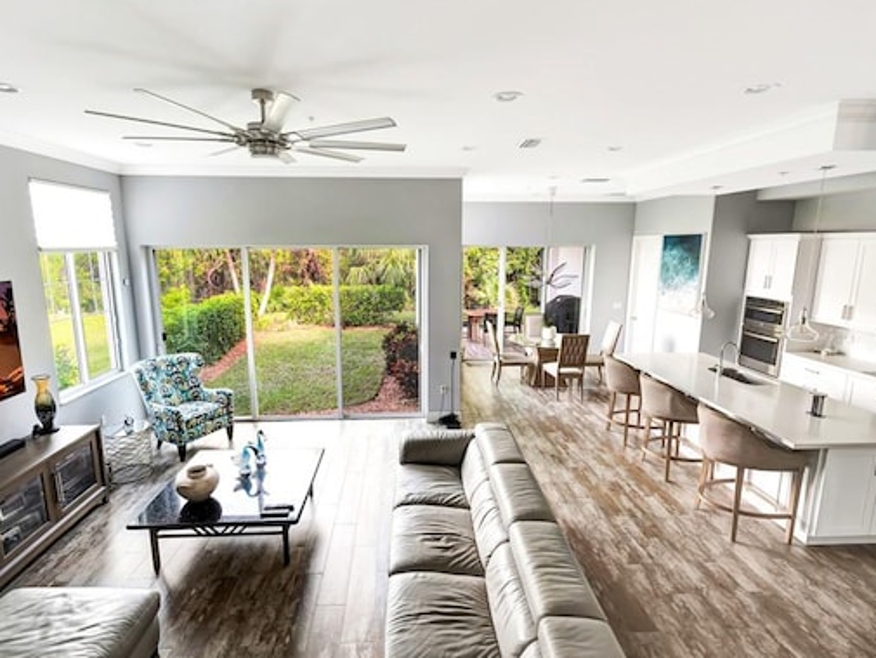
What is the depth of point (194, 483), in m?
3.14
